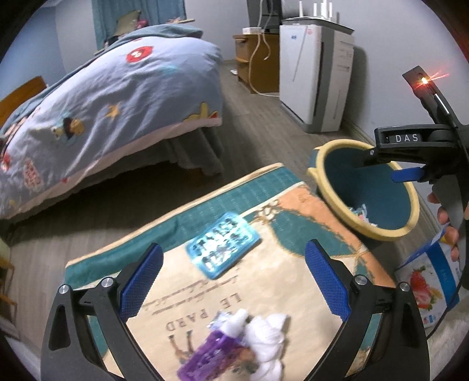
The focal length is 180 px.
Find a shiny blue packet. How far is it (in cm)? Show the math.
Location: (222, 249)
Endpoints: (195, 265), (248, 223)
Size in pixels = sqrt((248 - 195)**2 + (265 - 223)**2) = 68 px
Real size ~ 10.0 cm
Distance = focal length * real size / size in pixels = 180 * 10.0 / 68 = 26.5 cm
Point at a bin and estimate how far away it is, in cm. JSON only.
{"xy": [363, 187], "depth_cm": 41.0}
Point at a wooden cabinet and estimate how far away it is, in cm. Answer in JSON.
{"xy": [258, 59], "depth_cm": 101.7}
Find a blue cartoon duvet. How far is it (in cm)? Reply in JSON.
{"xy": [117, 97], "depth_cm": 32.9}
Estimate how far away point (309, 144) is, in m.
0.787
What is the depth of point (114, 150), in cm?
39.1
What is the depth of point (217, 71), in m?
0.352
